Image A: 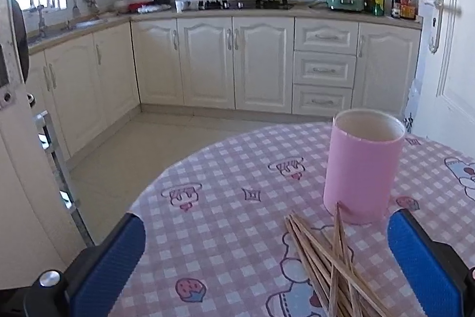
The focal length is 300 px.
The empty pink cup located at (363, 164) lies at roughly twenty-eight centimetres from the camera.
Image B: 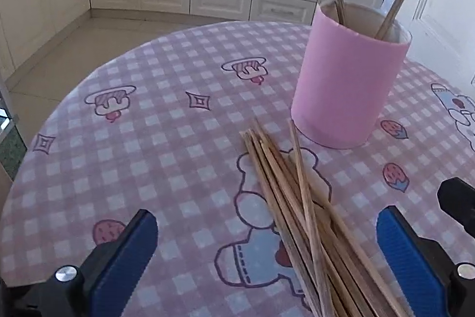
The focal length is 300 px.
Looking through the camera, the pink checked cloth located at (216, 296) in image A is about twenty-four centimetres away.
